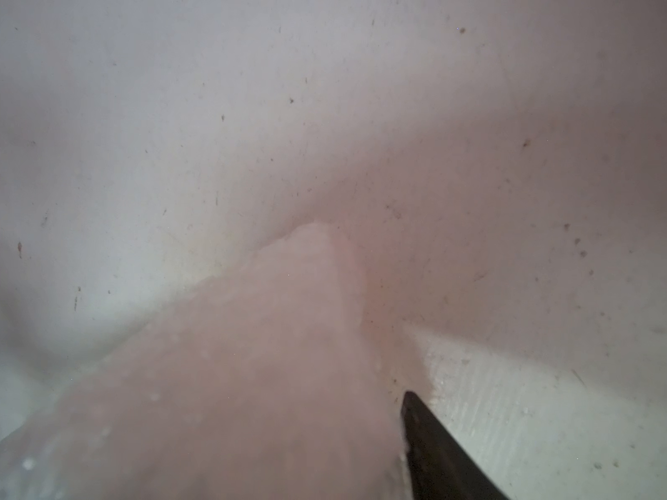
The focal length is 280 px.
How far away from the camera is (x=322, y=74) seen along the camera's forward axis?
0.12 meters

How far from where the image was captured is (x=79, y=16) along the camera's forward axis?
143 mm

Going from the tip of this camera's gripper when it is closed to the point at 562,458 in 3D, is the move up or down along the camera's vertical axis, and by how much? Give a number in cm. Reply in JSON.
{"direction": "down", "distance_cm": 3.2}

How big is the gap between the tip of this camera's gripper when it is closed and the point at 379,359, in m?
0.05

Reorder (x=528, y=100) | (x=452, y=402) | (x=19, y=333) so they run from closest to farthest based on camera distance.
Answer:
(x=528, y=100), (x=452, y=402), (x=19, y=333)

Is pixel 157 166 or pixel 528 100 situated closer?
pixel 528 100

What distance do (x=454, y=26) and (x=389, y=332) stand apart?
121 millimetres

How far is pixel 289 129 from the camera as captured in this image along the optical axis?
12.8 cm

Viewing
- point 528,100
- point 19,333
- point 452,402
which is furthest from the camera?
point 19,333

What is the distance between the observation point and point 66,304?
174mm

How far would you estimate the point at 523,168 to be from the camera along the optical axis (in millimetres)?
113

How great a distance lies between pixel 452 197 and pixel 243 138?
9.9cm

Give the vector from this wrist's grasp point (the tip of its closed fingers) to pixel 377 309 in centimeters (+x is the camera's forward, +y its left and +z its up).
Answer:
(3.8, -2.5, 2.5)

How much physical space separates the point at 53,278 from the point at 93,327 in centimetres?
4.1

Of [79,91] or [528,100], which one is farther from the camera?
[79,91]

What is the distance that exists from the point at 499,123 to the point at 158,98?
160 mm

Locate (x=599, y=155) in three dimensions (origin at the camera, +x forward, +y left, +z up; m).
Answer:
(0.108, -0.096, 0.032)

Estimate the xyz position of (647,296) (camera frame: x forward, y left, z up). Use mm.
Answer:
(111, -116, -16)

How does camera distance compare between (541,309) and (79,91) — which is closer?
(541,309)

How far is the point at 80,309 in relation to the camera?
0.563ft

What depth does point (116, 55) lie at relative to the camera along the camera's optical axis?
0.465 feet

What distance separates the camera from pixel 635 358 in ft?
0.38

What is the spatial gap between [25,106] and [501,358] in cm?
29.1

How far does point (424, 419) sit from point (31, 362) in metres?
0.27

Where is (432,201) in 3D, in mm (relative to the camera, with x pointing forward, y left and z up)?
(121, -41, 19)

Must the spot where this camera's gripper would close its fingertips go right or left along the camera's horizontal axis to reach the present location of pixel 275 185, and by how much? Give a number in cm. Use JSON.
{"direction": "left", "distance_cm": 2.3}

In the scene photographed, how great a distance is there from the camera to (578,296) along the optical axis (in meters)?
0.12
